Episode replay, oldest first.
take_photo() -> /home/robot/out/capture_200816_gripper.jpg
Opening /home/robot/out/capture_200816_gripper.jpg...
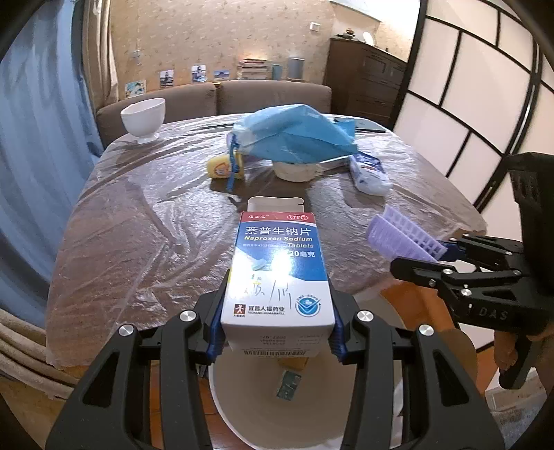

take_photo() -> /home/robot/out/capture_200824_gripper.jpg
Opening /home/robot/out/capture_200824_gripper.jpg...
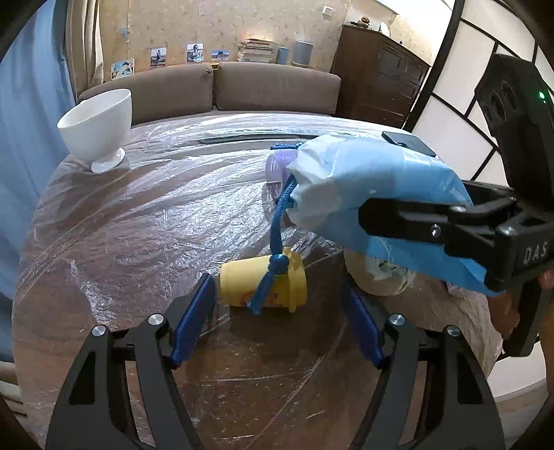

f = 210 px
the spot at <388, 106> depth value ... 1.516 m.
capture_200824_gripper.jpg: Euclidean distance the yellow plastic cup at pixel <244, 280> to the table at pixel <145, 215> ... 0.103 m.
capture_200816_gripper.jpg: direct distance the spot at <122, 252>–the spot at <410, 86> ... 1.388 m.
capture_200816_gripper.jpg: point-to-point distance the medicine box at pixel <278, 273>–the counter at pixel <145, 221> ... 0.176 m.
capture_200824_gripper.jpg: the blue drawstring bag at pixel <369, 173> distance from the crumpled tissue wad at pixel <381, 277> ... 0.075 m.
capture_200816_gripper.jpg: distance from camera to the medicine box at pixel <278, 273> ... 0.091 m.
